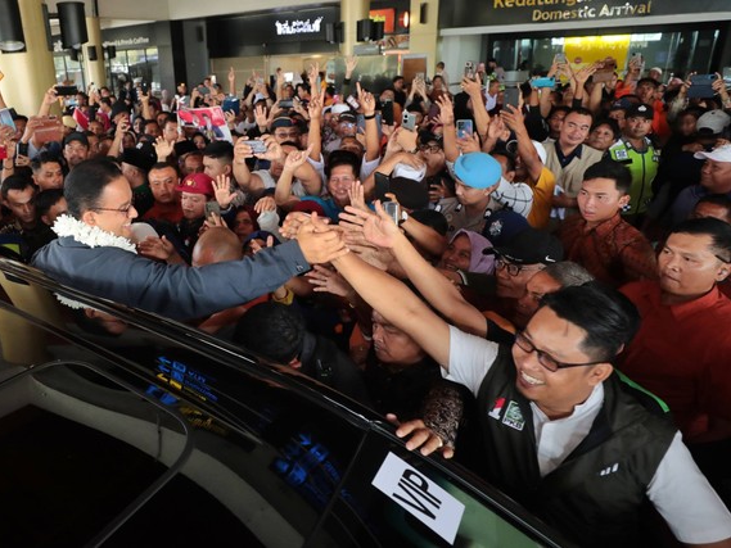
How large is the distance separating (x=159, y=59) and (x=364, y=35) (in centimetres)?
1233

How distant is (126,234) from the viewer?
2326 millimetres

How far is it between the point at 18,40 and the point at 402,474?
27.2ft

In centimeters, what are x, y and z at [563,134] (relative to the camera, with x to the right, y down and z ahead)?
(168, -119, 450)

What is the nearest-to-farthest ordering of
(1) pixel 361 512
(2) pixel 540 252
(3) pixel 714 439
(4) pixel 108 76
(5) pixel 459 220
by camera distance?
(1) pixel 361 512 < (3) pixel 714 439 < (2) pixel 540 252 < (5) pixel 459 220 < (4) pixel 108 76

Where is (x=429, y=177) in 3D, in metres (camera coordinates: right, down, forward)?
(0.54, -0.81, 4.48)

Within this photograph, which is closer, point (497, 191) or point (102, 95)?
point (497, 191)

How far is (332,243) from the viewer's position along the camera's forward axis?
6.10 feet

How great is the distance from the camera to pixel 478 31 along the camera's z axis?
13.9m

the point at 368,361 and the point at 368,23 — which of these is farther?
the point at 368,23

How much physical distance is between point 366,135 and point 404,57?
347 inches

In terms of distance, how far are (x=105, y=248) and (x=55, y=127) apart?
4482 millimetres

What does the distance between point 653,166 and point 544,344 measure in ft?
12.9

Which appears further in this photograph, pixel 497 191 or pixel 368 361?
pixel 497 191

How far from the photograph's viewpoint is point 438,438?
1.27 m

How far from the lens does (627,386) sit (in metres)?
1.66

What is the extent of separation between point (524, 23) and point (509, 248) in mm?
12557

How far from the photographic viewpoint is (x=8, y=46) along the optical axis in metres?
7.02

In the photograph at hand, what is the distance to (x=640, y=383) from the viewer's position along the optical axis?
223cm

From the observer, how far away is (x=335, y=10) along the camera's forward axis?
17.3m

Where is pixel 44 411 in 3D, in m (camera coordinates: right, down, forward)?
(-0.66, 0.28, 1.09)

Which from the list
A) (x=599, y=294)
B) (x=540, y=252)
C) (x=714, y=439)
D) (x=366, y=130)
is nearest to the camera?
(x=599, y=294)

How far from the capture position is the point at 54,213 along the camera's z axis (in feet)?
11.5
